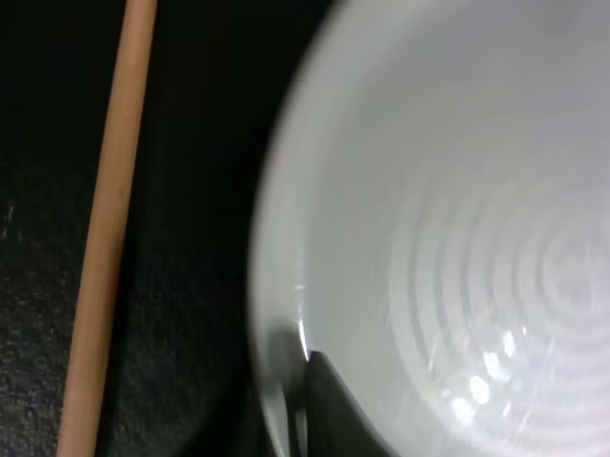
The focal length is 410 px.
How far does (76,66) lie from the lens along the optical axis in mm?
85

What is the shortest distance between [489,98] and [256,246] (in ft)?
0.22

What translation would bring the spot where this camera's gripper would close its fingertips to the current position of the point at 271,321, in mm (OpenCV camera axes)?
(-3, -12, 2)

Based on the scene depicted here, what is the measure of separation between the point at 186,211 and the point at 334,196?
34 mm

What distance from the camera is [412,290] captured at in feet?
0.34

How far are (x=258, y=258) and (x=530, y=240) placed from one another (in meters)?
0.07

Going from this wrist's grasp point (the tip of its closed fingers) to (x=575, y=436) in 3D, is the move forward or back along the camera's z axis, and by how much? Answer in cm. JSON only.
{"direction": "forward", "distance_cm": 2.3}

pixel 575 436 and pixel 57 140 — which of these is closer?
pixel 57 140

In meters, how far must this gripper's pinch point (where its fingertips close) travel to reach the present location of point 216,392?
0.02

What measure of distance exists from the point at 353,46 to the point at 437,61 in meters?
0.02

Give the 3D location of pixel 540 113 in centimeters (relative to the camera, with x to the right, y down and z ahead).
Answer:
(6.0, -2.9, 10.6)

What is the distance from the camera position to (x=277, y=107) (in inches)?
3.73

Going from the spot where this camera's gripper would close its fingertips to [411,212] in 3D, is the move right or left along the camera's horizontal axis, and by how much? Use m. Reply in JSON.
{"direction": "right", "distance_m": 0.030}

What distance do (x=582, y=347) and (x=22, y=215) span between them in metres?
0.14

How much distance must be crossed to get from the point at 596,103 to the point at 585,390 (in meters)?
0.08

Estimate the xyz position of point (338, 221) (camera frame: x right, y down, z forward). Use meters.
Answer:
(0.008, -0.002, 0.098)

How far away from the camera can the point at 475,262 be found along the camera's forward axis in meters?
0.11

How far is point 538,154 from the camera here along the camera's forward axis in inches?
4.21

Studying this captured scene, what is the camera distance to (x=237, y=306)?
98 millimetres

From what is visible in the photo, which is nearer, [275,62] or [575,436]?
[275,62]

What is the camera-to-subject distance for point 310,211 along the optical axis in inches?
3.81

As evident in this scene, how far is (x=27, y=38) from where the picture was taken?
0.08 metres

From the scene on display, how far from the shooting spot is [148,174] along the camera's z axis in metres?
0.09

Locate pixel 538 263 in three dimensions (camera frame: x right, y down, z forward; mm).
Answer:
(61, 9, 110)

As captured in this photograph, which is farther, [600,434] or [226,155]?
[600,434]
